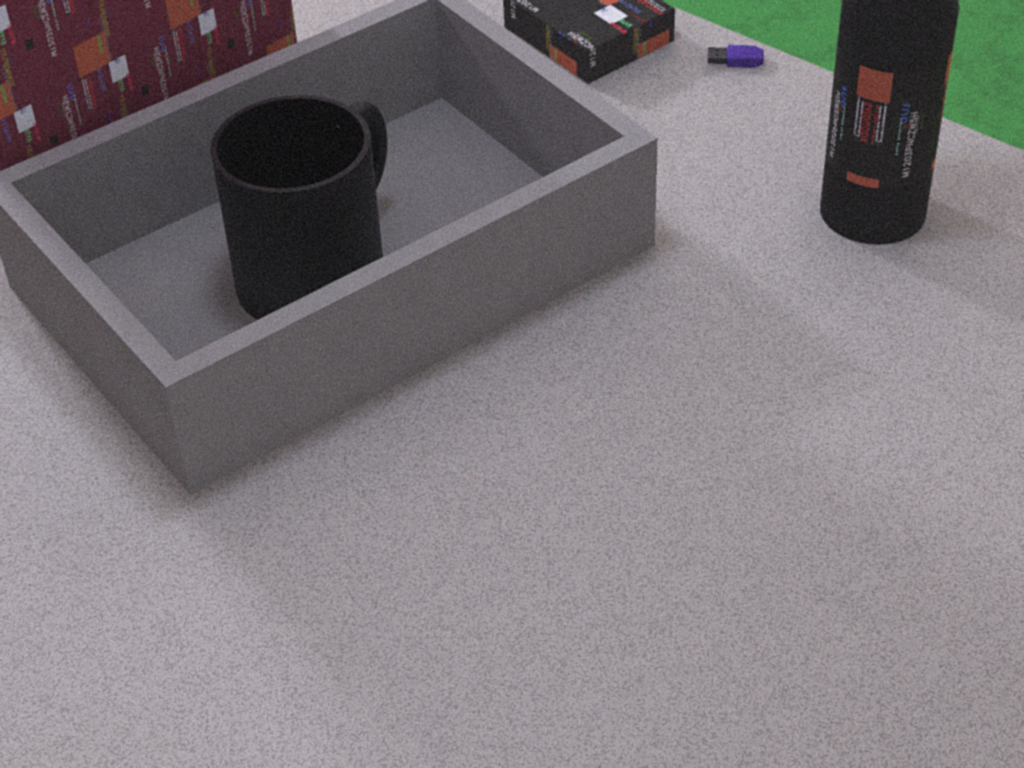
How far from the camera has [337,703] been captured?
828 mm

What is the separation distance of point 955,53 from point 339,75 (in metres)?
1.451

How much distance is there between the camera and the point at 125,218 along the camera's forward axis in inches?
41.11

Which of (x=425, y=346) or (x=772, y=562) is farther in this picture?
(x=425, y=346)

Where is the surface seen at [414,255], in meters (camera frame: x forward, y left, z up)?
(0.929, 0.049, 0.064)

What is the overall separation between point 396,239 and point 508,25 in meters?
0.219

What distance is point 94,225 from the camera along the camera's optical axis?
3.390ft

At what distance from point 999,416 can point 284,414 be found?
360 millimetres

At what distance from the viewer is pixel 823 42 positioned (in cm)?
238.0

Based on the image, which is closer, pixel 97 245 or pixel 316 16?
pixel 97 245

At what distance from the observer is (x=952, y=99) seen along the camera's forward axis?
2284mm

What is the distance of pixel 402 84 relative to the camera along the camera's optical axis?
111.9 cm

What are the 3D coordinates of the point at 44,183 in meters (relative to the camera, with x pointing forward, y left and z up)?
(0.996, 0.250, 0.107)

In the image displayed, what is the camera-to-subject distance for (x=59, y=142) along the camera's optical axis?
1.017 meters

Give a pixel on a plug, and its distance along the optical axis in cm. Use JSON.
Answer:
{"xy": [736, 56], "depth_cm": 116.0}

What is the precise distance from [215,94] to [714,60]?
0.321 meters

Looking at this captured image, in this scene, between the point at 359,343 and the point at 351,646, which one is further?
the point at 359,343

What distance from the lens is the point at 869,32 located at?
0.949 m
